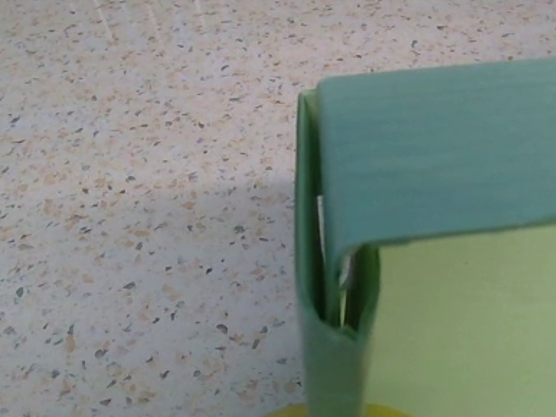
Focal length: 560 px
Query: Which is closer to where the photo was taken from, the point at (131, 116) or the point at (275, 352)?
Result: point at (275, 352)
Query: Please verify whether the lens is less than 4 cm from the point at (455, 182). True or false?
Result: False.
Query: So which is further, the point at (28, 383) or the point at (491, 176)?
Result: point at (28, 383)
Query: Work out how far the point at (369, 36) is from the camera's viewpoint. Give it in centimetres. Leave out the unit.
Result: 26.1
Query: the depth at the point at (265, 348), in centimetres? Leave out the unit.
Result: 15.9
